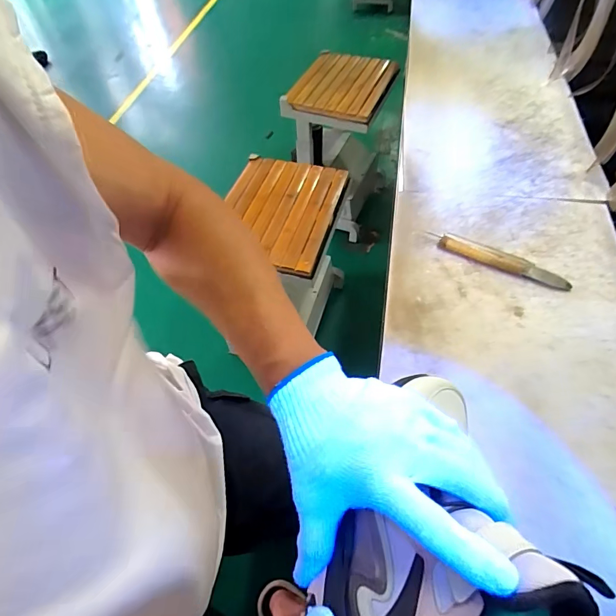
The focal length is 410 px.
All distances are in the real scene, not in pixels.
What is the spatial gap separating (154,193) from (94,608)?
28.3 centimetres

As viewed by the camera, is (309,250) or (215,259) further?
(309,250)

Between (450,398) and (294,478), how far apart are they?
15.3 cm

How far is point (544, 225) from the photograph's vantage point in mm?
573

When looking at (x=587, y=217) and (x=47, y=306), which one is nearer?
(x=47, y=306)

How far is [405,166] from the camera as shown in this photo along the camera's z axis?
663 millimetres

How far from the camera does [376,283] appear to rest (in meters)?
1.46

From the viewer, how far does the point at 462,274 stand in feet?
1.75

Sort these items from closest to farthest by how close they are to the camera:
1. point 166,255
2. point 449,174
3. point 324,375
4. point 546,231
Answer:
point 324,375, point 166,255, point 546,231, point 449,174

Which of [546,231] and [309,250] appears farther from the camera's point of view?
[309,250]

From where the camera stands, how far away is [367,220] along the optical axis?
166.1cm

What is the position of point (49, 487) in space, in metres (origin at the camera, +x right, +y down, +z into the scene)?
(-0.121, 0.084, 0.190)

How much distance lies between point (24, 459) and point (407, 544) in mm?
230

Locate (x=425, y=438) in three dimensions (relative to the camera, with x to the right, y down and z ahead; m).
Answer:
(0.084, 0.094, 0.291)

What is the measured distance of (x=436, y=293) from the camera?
0.52 metres

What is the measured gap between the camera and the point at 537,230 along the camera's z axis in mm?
569

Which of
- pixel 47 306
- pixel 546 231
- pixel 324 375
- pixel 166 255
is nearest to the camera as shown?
pixel 47 306

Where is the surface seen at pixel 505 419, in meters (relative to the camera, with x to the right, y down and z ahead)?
(0.204, 0.115, 0.420)

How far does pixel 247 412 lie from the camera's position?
0.57m

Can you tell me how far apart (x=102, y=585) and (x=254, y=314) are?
0.20 meters

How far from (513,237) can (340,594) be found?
49.2cm

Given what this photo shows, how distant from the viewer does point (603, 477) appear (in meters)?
0.38

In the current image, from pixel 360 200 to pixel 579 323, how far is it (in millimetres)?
1219
